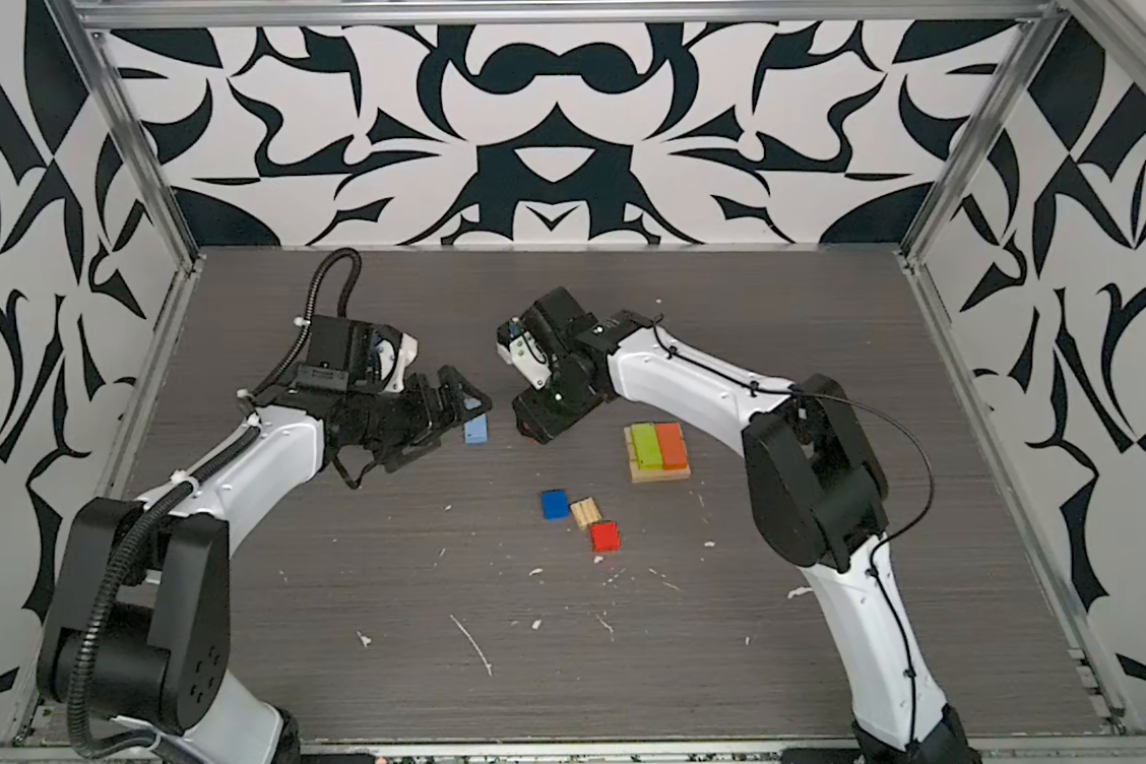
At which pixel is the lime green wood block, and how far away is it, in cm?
(644, 435), 99.2 cm
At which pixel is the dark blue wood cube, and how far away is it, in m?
(556, 505), 0.943 m
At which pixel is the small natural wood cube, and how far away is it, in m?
(586, 511), 0.935 m
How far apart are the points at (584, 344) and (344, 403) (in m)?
0.234
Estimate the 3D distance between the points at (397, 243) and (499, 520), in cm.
52.8
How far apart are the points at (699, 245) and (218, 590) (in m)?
0.985
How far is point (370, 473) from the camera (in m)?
0.793
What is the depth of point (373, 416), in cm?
77.3
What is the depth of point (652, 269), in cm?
125.6
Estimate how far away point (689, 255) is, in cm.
126.8
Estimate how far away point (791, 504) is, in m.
0.575
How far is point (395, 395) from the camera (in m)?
0.814
